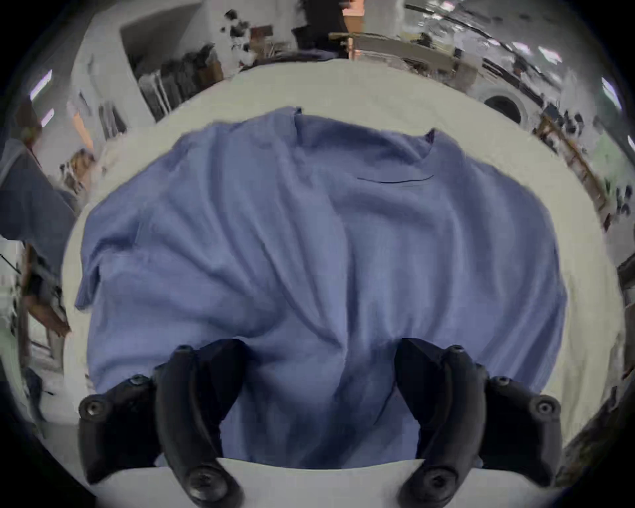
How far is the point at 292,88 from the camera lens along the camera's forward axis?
29.3 cm
